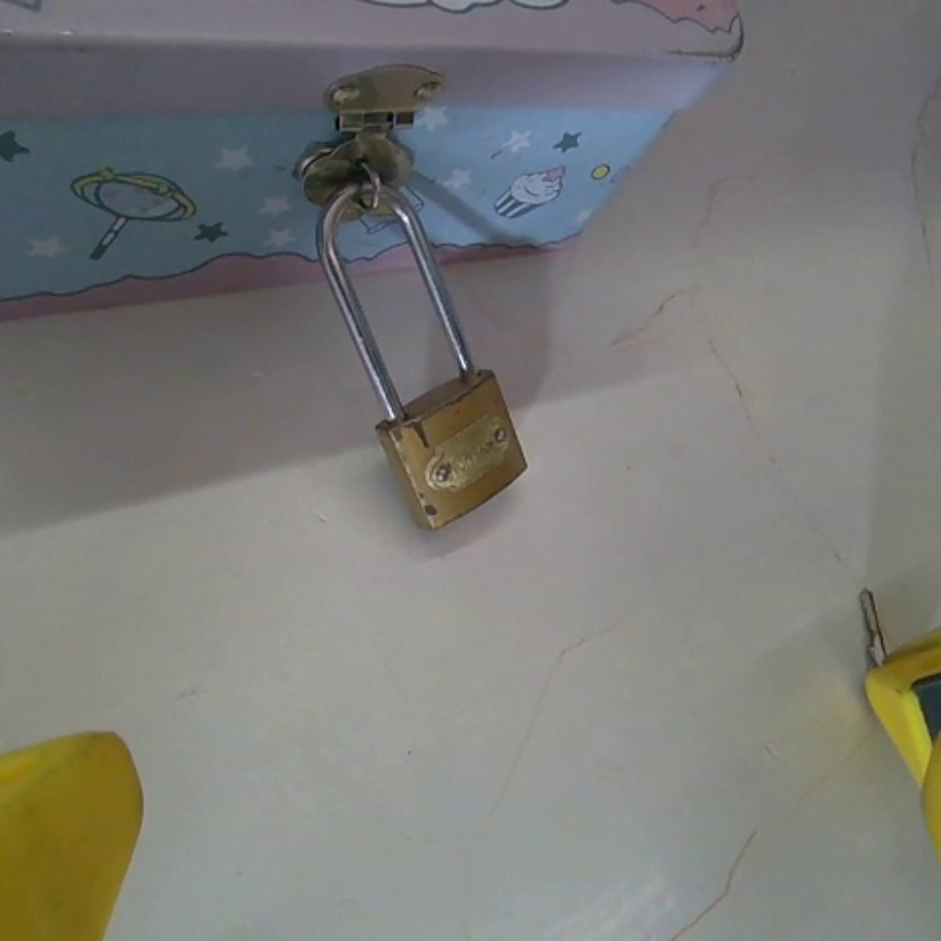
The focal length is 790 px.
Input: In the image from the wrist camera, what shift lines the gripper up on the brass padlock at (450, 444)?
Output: 1.7 centimeters to the left, then 0.2 centimeters up
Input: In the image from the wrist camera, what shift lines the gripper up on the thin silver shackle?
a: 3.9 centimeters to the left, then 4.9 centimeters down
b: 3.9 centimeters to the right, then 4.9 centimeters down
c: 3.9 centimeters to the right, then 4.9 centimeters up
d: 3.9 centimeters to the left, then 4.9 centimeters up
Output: d: 3.9 centimeters to the left, then 4.9 centimeters up
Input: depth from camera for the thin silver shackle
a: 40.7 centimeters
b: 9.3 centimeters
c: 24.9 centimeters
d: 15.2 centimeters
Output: d: 15.2 centimeters
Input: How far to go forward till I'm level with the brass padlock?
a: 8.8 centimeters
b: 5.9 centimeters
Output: a: 8.8 centimeters
